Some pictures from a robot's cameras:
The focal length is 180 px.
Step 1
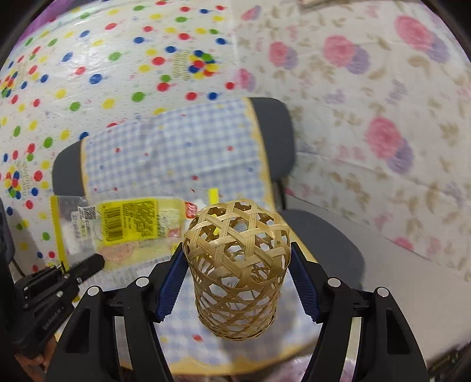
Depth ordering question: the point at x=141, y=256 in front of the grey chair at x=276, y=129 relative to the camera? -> yep
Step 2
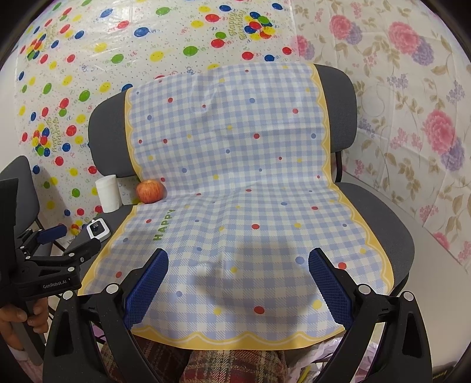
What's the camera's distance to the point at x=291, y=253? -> The depth is 28.4 cm.
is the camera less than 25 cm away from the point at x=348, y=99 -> nope
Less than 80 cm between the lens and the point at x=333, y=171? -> yep
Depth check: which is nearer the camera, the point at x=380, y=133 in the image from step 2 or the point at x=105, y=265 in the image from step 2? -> The nearer one is the point at x=105, y=265 in the image from step 2.
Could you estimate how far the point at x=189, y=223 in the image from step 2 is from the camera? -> The point at x=189, y=223 in the image from step 2 sits about 36.7 cm away.
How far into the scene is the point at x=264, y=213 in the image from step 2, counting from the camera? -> Looks like 38.2 cm.
